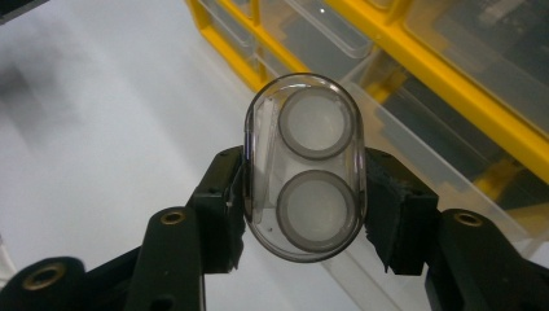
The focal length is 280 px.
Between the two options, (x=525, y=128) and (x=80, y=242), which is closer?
(x=525, y=128)

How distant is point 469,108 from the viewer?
0.136 m

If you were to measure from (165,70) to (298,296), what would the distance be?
33.9 centimetres

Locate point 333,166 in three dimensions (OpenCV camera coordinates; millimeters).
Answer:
(17, 3, 82)

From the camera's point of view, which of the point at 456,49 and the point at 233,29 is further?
the point at 233,29

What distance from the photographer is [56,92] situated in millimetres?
387

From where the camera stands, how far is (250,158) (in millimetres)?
87

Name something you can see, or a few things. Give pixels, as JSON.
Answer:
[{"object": "clear oval case", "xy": [304, 167]}]

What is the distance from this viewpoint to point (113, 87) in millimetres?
389

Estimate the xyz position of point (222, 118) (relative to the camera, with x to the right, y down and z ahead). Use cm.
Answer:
(-6.8, -4.8, 37.0)

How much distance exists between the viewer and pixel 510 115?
12.9 cm

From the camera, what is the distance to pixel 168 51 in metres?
0.407

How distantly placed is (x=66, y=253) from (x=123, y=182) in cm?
9.8

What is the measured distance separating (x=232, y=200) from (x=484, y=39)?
124 mm

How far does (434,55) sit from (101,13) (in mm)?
485

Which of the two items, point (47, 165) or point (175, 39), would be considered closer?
point (47, 165)

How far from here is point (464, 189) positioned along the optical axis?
0.143 metres

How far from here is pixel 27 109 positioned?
37.9 cm
